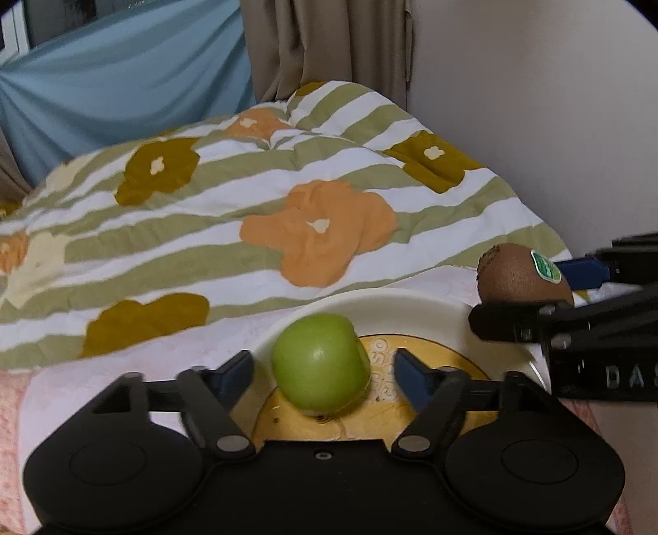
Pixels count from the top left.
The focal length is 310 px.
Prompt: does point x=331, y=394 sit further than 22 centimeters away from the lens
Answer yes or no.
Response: no

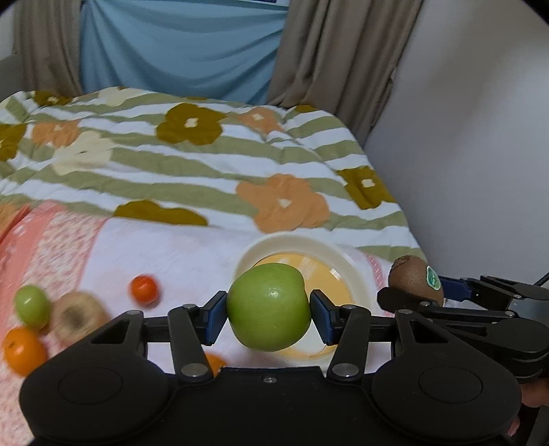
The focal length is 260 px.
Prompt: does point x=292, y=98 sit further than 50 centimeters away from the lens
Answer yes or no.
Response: yes

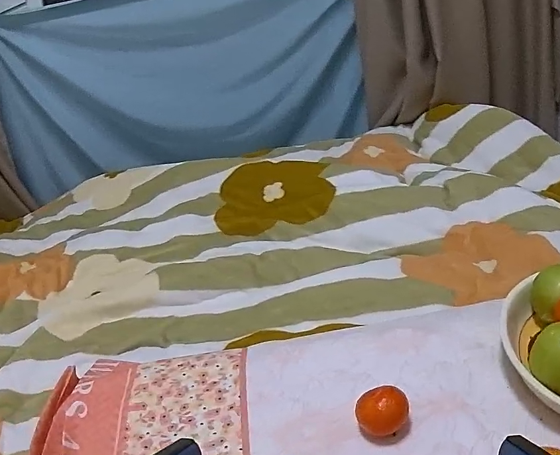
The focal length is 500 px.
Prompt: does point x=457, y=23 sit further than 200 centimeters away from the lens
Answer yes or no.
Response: no

